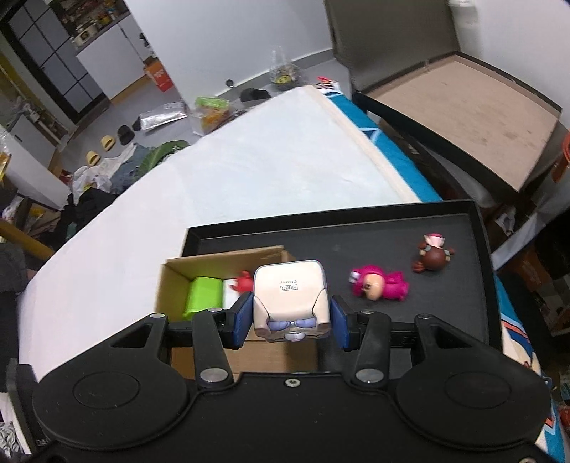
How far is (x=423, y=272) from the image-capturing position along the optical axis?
304mm

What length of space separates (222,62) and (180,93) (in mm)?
287

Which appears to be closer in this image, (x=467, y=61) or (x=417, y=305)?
(x=417, y=305)

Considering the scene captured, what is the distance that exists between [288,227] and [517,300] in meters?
0.557

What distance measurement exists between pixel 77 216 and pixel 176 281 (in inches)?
52.10

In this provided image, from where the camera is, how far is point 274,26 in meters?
1.095

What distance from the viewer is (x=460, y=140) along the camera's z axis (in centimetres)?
39.1

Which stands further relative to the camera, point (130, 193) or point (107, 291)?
point (130, 193)

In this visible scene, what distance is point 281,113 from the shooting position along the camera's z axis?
1.629 ft

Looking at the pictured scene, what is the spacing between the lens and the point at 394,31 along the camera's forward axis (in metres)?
0.483

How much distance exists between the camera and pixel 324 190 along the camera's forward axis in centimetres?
39.4

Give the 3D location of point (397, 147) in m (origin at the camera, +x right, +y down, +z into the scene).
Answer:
(0.179, -0.152, 0.411)

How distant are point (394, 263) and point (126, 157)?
5.564 feet

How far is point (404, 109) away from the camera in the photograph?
1.515ft

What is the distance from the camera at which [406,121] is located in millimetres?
412

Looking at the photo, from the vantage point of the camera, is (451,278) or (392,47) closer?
(451,278)

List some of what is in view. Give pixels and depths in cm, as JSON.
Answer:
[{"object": "cream figurine", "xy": [290, 297], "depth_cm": 13.0}, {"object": "brown floor", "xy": [463, 100], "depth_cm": 44.2}, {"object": "pink figurine", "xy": [379, 285], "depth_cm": 28.1}, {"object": "brown figurine", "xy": [433, 253], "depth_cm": 28.2}, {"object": "tray", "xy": [338, 242], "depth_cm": 35.2}]

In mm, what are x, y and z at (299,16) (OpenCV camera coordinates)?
(35, -1198, 1079)
